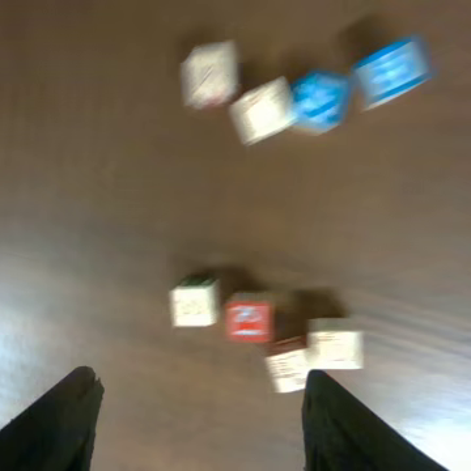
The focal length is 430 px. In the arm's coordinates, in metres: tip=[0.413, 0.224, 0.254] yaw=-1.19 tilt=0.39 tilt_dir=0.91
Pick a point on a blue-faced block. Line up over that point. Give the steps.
Blue-faced block: at (394, 69)
Spot straight below the gripper: (264, 248)
Error right in the image ≈ 0.087 m
Error up in the image ≈ 0.128 m
Image right, in the arm's axes = (cos(yaw), sin(yaw)) = (cos(-1.19), sin(-1.19)) = (0.372, -0.928)
Image up, in the arm's axes = (-sin(yaw), cos(yaw)) = (0.928, 0.372)
Move = error right · image right + error up · image up = 0.087 · (0.372, -0.928) + 0.128 · (0.928, 0.372) = (0.151, -0.033) m
Goal = tip + move = (0.413, 0.224) + (0.151, -0.033) = (0.564, 0.191) m
Length of the move = √(0.151² + (-0.033)²) = 0.155 m
Lined up already (within 0.02 m)? 0.155 ≥ 0.02, so no
